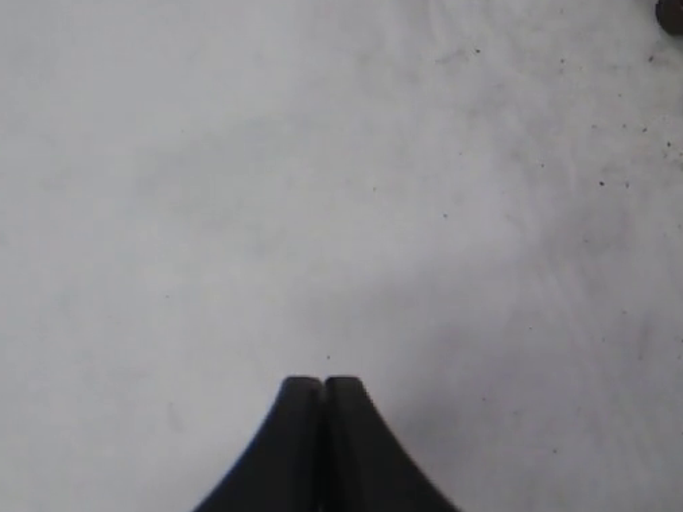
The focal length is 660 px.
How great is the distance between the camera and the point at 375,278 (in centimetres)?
22.8

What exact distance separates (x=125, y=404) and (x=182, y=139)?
9.8 cm

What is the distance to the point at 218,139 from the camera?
9.66 inches

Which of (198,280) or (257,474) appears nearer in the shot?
(257,474)

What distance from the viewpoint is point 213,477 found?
22.2 cm

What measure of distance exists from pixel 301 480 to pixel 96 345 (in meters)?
0.17

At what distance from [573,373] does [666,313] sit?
1.35 inches

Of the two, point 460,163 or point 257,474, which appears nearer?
point 257,474

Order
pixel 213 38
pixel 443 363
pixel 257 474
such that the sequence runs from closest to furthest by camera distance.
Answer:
pixel 257 474 < pixel 443 363 < pixel 213 38

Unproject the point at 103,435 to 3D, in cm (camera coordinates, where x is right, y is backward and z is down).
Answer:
(-8.2, -22.9, 6.2)

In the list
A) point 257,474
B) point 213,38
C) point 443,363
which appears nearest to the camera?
point 257,474

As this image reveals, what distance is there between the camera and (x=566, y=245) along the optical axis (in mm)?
223

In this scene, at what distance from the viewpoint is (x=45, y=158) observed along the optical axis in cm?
25.3

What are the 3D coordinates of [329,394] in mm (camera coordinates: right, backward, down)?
(-2, -105, 22)

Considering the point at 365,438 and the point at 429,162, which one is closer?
the point at 365,438

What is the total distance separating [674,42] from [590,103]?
3.5cm

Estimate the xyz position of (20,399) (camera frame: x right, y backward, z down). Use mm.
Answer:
(-114, -235, 51)

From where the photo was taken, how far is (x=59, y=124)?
0.26 meters

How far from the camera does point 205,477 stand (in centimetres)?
22.2

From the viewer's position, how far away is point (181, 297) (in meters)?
0.23

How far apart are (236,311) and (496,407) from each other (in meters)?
0.09

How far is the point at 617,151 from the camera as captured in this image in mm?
227
